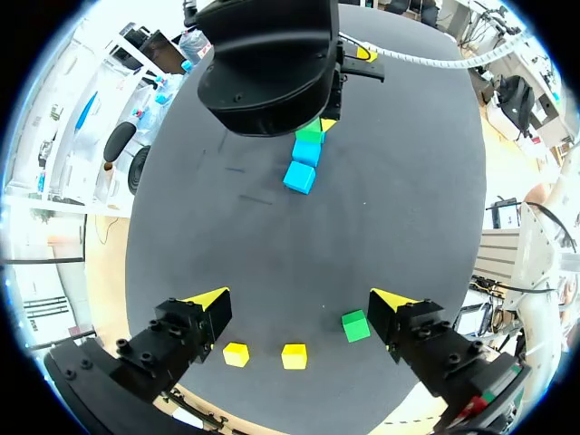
between point (x=239, y=347) and point (x=178, y=120) which is further from camera
Format: JSON
=> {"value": "point (x=178, y=120)"}
What distance separates point (x=246, y=333) from the camera in meters? Roughly is fine. Format: JSON
=> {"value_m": 0.26}
Between point (x=239, y=347) and point (x=452, y=225), how far is it in meters? Roughly is fine. Format: JSON
=> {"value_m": 0.38}
What's the length of the vector from point (x=336, y=329) to point (x=246, y=333) in meters? Roughly is fine. Format: JSON
=> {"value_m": 0.14}
Find the depth of point (x=369, y=87). Give it in meters. Roughly is fine. Format: JSON
=> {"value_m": 0.25}
How far is point (x=336, y=329) from where the picture was taken in meters? Roughly is fine. Format: JSON
=> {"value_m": 0.24}
Distance of point (x=369, y=87) relative to point (x=178, y=120) in meters? Roughly is fine. Format: JSON
=> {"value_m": 0.38}
How far is point (x=452, y=225) from me, looking through this camera in meters? Roughly is fine. Format: JSON
=> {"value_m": 0.22}
